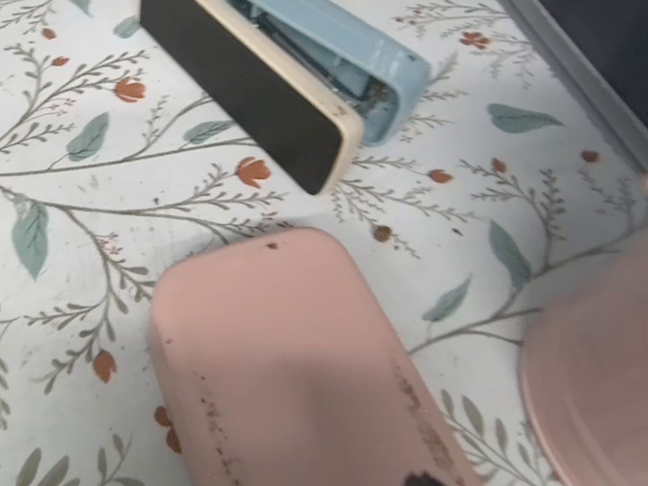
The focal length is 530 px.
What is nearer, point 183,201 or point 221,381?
point 221,381

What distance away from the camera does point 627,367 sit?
161 mm

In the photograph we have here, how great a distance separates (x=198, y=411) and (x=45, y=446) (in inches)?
2.23

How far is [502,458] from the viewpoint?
19.9 centimetres

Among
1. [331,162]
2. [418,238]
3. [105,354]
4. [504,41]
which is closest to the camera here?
[105,354]

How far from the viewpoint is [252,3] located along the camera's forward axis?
0.816ft

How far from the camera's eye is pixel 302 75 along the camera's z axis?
21.7 centimetres

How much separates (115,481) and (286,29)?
0.185m

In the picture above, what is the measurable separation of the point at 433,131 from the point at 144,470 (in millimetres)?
190

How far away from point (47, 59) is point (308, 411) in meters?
0.208

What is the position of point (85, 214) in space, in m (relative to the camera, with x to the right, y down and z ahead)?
(-0.097, -0.010, 0.205)

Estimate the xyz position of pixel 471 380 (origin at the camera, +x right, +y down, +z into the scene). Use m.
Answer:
(0.046, 0.043, 0.211)

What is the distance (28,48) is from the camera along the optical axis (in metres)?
0.246

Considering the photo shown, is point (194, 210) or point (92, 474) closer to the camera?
point (92, 474)

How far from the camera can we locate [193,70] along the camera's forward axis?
25.4 centimetres

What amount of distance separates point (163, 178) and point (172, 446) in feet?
0.343

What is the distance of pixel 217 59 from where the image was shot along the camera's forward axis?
0.237 m

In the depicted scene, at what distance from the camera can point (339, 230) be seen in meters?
0.232

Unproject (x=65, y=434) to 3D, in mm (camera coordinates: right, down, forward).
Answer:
(-83, 59, 162)

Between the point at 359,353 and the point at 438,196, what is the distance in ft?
0.336

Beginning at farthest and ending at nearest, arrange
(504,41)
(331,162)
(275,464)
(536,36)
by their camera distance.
1. (536,36)
2. (504,41)
3. (331,162)
4. (275,464)

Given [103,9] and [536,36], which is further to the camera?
[536,36]

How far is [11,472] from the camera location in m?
0.151
